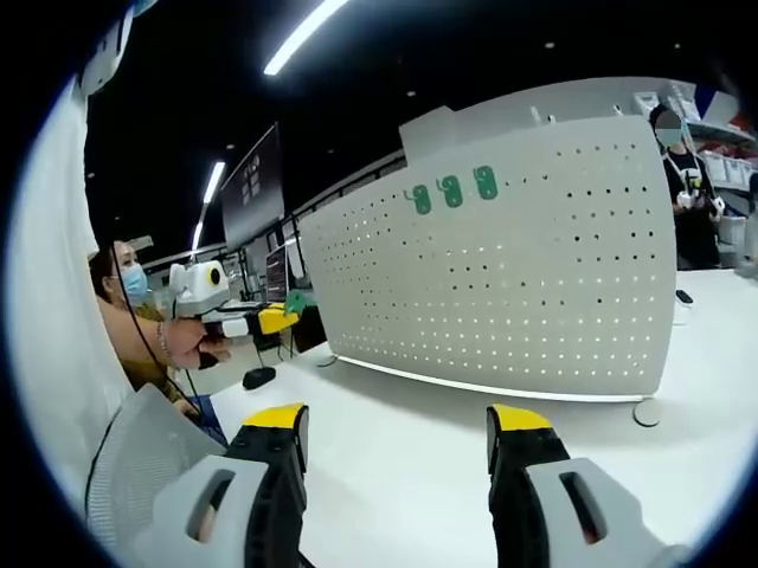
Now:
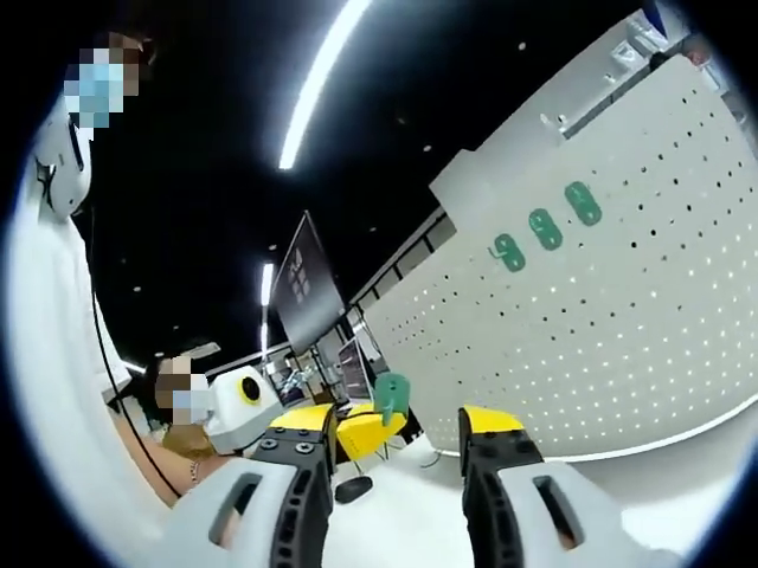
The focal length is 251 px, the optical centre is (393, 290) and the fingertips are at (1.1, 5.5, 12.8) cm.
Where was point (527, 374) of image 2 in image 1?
[429, 311]
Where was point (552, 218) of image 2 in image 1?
[460, 184]
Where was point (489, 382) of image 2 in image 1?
[397, 310]
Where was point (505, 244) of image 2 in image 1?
[420, 192]
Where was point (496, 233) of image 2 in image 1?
[417, 182]
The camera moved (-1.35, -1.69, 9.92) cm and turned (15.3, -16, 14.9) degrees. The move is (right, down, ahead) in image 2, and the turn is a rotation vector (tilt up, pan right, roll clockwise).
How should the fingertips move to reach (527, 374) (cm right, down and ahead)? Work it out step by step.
In image 1: (429, 311)
Lens distortion: too large to triangulate
Depth by eye: about 27.6 cm
Right of the camera: about 17.2 cm
Down from the camera: about 10.7 cm
Offset = (right, down, depth) - fingertips = (17.2, 10.7, 27.6) - (1.1, 5.5, 12.8) = (16.1, 5.2, 14.8) cm
Would closing now pinch that exact spot? no
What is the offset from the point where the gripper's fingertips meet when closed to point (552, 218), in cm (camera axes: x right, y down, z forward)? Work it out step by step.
In image 1: (460, 184)
Lens distortion: too large to triangulate
Depth by eye: about 20.8 cm
Right of the camera: about 16.0 cm
Down from the camera: about -7.3 cm
Offset = (right, down, depth) - fingertips = (16.0, -7.3, 20.8) - (1.1, 5.5, 12.8) = (14.9, -12.8, 8.0) cm
Would closing now pinch that exact spot? no
